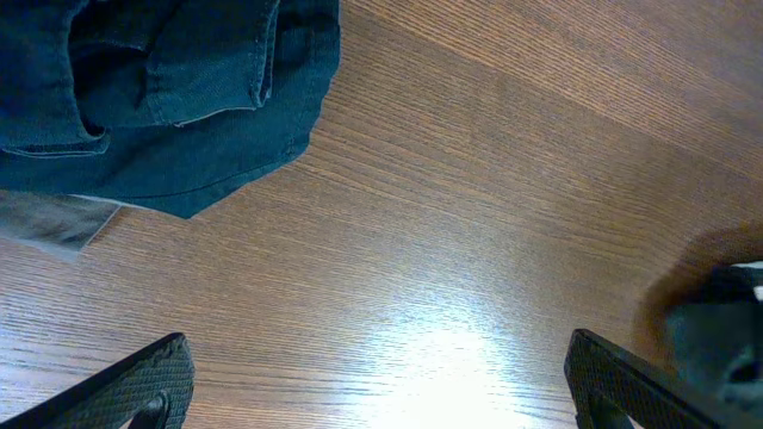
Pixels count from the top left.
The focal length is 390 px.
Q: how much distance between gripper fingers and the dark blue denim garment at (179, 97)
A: 102 mm.
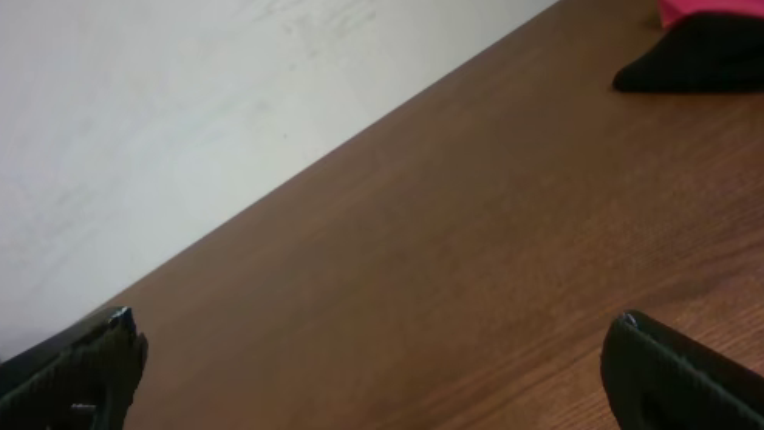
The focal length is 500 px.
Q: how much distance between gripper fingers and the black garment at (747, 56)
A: 360 mm.
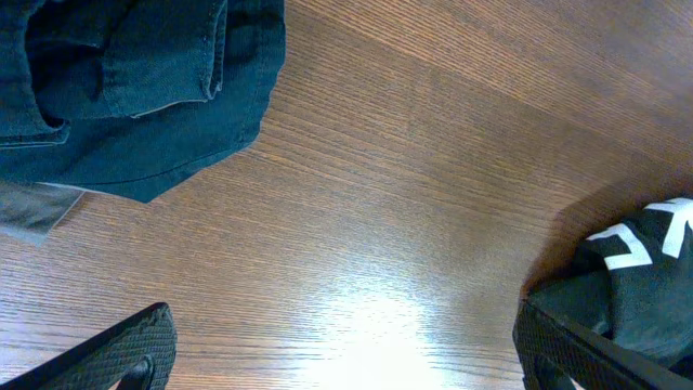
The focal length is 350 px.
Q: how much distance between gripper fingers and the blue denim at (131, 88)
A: 107 mm.
